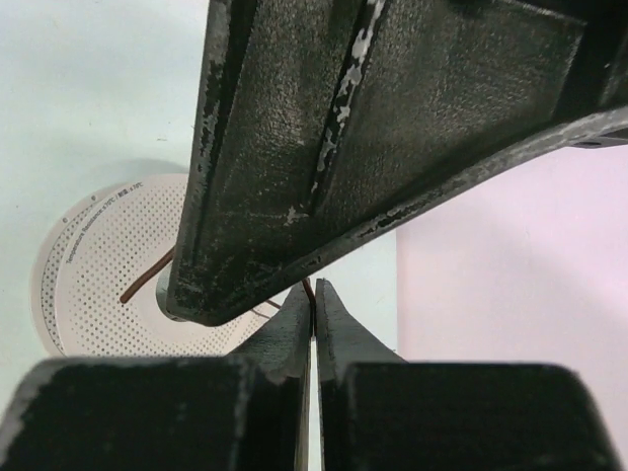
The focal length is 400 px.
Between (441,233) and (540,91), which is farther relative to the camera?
(441,233)

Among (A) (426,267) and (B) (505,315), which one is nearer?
(B) (505,315)

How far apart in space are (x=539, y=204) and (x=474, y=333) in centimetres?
23.7

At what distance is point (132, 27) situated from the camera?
0.374m

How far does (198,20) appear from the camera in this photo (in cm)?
42.8

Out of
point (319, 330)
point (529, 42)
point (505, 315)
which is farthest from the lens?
point (505, 315)

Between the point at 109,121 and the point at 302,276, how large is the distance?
350 mm

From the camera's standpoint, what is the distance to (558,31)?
64 mm

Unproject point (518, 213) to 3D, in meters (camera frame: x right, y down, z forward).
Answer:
(0.322, -0.036, 0.620)

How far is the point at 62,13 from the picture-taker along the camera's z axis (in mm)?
331

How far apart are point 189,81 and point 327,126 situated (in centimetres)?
40.2

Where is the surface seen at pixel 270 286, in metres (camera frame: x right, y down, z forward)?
(-0.009, 0.010, 0.082)

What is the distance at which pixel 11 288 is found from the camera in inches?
11.90

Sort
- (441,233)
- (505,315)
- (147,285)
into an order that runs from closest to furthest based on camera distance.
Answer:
(147,285) → (505,315) → (441,233)

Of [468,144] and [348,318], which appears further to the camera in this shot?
[348,318]

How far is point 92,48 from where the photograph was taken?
13.72 inches

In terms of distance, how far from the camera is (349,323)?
96 mm

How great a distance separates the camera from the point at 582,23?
0.063 meters

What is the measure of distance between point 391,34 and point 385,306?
674mm

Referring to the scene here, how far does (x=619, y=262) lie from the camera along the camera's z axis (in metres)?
0.535

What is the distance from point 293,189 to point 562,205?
628 millimetres

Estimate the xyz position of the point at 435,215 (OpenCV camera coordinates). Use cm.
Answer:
(21.8, -3.8, 71.3)
